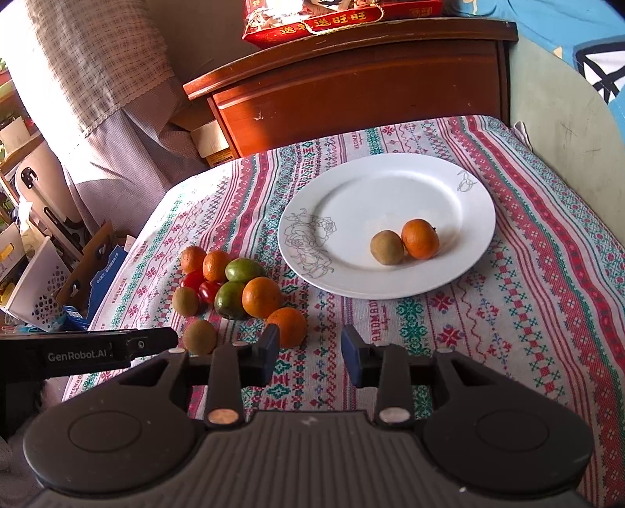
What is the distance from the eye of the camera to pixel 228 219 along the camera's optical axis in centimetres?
35.5

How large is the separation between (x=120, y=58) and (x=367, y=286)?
66.7 cm

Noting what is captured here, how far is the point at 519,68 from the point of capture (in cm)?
25.1

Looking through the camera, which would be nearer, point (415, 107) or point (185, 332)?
point (185, 332)

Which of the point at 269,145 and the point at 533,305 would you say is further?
the point at 269,145

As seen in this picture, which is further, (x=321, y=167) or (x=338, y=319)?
(x=321, y=167)

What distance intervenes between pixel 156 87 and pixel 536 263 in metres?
0.74

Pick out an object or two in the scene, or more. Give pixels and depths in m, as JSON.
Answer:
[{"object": "white plate", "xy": [374, 187], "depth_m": 0.301}, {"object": "orange", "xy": [289, 326], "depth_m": 0.193}]

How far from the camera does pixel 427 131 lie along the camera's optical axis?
1.162 ft

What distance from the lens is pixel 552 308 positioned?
0.15 metres

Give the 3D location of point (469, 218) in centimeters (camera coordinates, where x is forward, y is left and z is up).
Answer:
(22.4, -14.0, 3.9)

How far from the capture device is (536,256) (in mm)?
178

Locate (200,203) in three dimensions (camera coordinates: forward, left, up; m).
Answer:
(0.413, 0.162, 0.090)

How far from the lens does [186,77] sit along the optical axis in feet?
2.31

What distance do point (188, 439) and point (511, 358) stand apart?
182mm

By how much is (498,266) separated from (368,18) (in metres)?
0.52

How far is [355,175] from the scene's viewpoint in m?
0.32

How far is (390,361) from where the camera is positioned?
0.270 ft
